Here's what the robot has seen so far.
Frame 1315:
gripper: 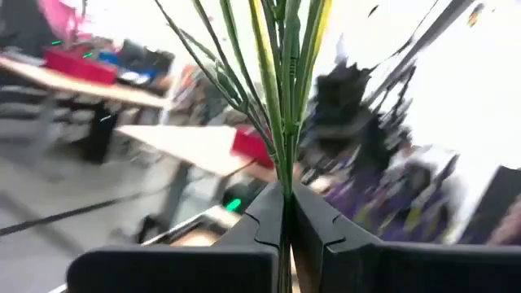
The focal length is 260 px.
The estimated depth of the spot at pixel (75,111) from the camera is 3.15 m.
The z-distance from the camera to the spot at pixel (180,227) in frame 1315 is 0.72 m.
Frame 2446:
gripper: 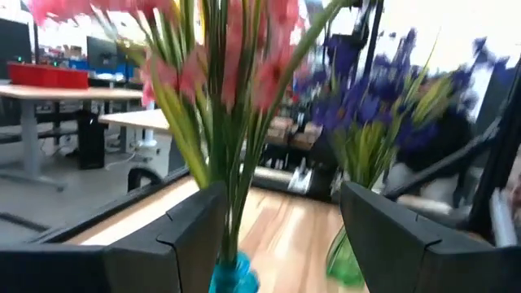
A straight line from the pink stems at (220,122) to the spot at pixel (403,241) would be 0.11 m long.
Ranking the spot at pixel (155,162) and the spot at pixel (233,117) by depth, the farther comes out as the spot at pixel (155,162).
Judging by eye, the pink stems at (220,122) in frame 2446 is 0.15 m from the camera.
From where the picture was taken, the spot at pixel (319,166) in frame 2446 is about 0.67 m away.
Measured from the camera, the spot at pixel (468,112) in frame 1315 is 2.82 m away.
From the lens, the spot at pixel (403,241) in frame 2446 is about 0.07 m away.
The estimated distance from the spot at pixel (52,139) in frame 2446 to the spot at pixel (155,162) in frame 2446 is 1.28 m.
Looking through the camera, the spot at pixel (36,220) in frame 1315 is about 1.80 m away.
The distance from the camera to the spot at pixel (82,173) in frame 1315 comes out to 2.67 m.
